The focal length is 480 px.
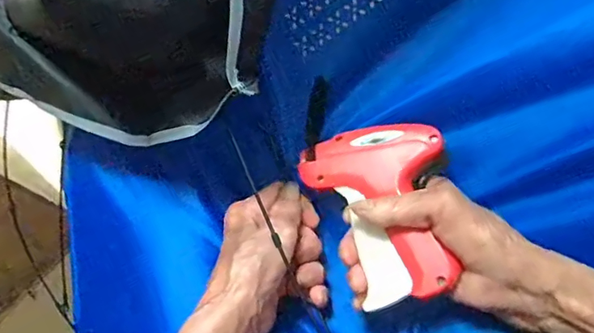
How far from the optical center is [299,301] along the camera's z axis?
345mm

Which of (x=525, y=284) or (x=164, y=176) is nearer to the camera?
(x=525, y=284)

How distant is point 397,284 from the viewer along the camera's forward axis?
29.8cm

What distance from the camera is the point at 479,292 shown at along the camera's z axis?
28.7 centimetres

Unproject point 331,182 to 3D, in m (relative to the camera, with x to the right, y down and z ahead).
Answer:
(0.024, 0.011, 0.331)

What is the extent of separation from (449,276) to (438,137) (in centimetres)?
9.1

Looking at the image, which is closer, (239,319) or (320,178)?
(239,319)

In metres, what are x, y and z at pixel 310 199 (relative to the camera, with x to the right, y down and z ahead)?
(0.010, 0.025, 0.361)

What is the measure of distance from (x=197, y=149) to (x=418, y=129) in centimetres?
16.6

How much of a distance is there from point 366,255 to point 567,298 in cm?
11.7

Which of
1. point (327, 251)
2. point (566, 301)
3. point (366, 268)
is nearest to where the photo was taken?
point (566, 301)

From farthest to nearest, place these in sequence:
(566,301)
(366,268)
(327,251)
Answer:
(327,251), (366,268), (566,301)

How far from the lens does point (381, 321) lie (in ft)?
1.09

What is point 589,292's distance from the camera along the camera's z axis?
266 mm

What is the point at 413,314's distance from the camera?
33.0 centimetres

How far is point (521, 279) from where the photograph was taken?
273 millimetres

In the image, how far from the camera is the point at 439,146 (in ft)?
1.04

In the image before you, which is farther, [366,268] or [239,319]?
[366,268]

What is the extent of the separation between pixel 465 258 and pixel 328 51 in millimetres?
187

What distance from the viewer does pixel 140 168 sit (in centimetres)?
38.0

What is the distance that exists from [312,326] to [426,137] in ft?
0.51

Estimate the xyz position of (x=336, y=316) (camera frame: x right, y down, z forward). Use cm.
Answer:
(2.8, 10.7, 34.0)

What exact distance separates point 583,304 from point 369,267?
0.396ft
